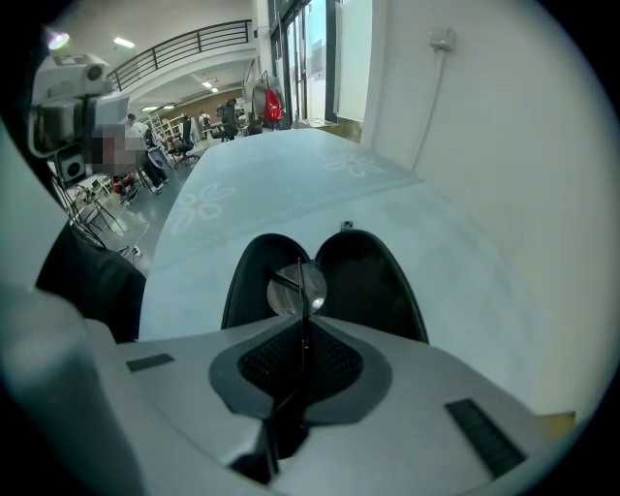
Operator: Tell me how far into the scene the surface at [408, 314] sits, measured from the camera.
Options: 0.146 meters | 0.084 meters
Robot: 0.084 meters
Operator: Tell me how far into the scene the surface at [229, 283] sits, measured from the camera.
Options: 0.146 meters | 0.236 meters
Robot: 0.146 meters
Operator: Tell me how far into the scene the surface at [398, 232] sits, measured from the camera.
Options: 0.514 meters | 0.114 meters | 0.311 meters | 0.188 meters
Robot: 0.188 meters
